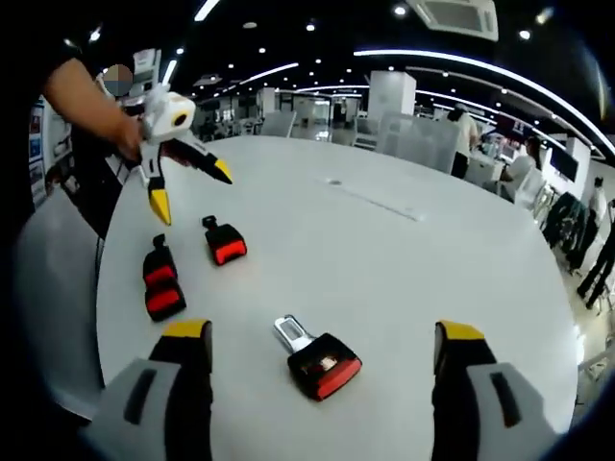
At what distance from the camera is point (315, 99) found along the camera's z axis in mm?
5344

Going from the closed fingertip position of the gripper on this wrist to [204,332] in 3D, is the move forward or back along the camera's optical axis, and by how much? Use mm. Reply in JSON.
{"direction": "back", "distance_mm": 41}

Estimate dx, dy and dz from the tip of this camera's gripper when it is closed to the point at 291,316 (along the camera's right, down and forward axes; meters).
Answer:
(-0.027, 0.020, 0.069)

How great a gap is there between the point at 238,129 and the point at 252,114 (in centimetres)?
106.1

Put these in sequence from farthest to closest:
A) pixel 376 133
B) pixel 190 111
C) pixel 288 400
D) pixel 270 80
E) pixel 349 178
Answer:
1. pixel 270 80
2. pixel 376 133
3. pixel 349 178
4. pixel 190 111
5. pixel 288 400

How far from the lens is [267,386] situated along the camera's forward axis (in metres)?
0.136

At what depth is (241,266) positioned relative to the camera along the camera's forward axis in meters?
0.264

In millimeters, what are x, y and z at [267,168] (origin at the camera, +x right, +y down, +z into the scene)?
(-162, -234, 664)

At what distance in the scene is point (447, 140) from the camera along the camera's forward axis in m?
0.745

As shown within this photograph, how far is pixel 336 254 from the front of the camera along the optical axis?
0.292 metres

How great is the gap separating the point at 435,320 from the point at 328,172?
0.551 meters

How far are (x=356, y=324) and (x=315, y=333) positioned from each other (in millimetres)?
44

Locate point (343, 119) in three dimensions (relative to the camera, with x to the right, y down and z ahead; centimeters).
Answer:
(89.8, -360.3, 550.2)

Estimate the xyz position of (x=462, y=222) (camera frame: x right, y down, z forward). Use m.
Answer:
(0.367, -0.034, 0.405)

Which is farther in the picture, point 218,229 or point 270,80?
point 270,80

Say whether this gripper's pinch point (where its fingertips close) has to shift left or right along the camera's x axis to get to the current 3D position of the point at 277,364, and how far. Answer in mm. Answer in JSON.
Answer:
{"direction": "left", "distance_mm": 38}

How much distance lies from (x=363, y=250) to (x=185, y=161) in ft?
1.054

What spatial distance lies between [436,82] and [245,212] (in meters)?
6.480

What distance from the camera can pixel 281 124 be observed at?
1.457 m

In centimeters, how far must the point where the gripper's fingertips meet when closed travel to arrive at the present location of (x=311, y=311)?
8.7

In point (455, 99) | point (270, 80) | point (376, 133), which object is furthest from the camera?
point (270, 80)

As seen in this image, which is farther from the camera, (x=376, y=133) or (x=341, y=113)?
(x=341, y=113)

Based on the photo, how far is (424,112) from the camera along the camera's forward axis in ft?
16.320

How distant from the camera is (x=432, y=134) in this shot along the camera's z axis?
2.585 feet

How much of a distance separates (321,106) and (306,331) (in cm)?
666.9

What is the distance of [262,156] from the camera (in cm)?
84.7

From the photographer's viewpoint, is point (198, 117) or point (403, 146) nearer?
point (403, 146)
